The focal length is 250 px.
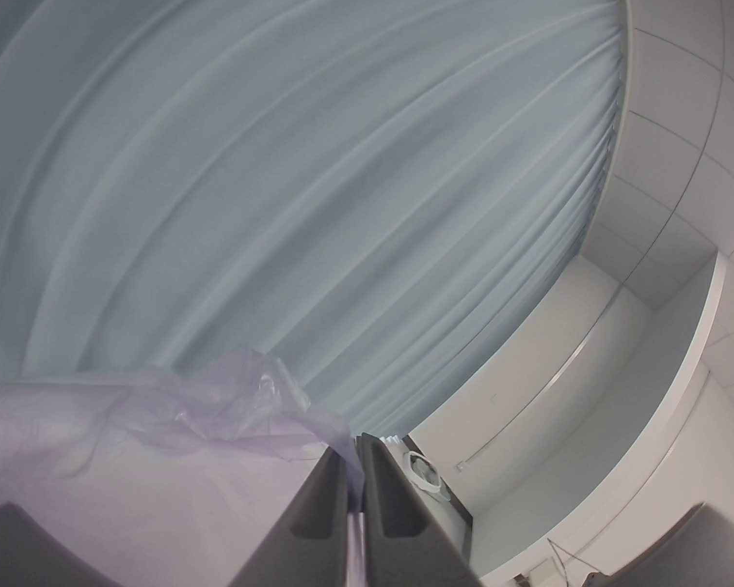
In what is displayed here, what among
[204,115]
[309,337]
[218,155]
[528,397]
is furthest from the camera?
[528,397]

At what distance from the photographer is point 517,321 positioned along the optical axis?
6.439 ft

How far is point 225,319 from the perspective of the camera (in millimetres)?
451

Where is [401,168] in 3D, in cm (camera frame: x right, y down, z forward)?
(7.0, -24.7, 46.7)

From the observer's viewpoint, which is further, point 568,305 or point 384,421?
point 568,305

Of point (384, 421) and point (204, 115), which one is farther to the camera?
point (384, 421)

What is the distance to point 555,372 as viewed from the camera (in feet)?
6.184

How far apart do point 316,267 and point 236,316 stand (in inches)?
7.35

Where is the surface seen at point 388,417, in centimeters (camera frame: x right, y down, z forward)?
(13.8, 76.7, 144.1)

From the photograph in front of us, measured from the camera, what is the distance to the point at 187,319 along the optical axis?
1.064 feet

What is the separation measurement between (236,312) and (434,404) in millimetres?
1972

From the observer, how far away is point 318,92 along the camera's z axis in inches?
11.88

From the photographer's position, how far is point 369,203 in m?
0.468

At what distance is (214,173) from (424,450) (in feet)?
8.294

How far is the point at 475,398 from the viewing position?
2.085m

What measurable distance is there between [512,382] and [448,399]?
61.0 centimetres

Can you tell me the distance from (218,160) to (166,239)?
0.145m

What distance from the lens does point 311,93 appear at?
0.983 feet

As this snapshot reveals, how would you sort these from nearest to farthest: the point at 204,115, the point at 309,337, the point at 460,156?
the point at 204,115 < the point at 460,156 < the point at 309,337

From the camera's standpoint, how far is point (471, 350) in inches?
61.67

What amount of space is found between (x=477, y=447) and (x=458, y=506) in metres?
0.590

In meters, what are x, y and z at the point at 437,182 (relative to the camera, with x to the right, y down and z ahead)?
(0.144, -0.227, 0.484)
